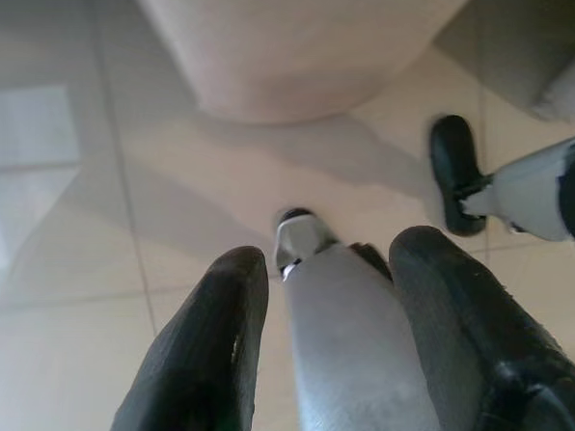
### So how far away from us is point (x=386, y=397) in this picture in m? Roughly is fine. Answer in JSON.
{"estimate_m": 0.14}

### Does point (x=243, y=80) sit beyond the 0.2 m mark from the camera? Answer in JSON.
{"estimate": true}

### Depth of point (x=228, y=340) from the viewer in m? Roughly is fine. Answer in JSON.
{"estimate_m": 0.06}

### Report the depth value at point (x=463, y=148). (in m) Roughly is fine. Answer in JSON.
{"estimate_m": 0.63}

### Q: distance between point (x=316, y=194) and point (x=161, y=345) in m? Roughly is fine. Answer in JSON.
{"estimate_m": 0.57}

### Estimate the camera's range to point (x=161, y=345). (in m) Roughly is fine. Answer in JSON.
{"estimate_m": 0.06}

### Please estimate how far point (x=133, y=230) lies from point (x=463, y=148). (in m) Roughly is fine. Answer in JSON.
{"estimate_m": 0.55}

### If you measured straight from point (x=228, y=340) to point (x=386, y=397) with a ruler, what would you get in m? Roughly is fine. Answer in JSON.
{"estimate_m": 0.10}

